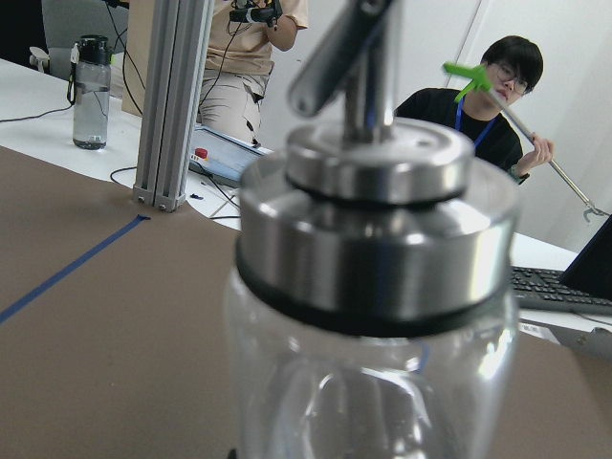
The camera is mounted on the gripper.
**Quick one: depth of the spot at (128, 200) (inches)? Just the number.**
24.5

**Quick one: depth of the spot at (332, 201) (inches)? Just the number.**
12.4

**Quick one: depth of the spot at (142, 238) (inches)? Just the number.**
22.0

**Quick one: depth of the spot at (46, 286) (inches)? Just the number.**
17.4

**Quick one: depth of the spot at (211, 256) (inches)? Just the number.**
22.2

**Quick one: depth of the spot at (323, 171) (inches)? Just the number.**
12.6

